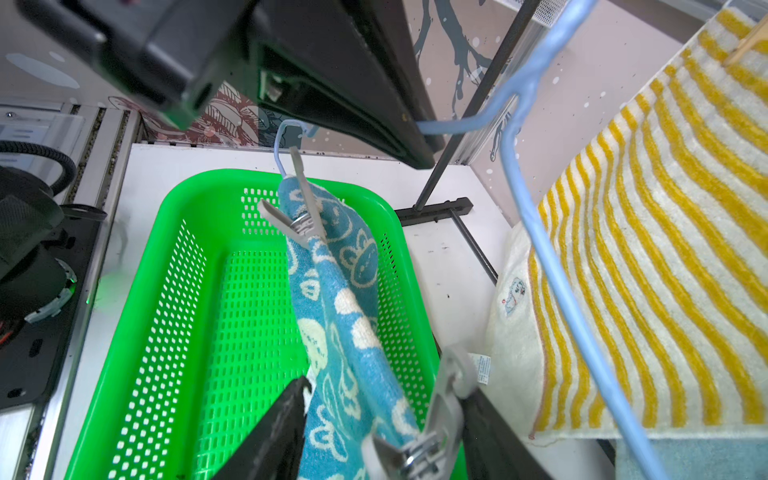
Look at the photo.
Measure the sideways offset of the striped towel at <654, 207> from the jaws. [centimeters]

21.3 centimeters right

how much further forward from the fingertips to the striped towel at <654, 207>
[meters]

0.138 meters

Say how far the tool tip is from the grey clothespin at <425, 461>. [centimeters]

2.3 centimeters

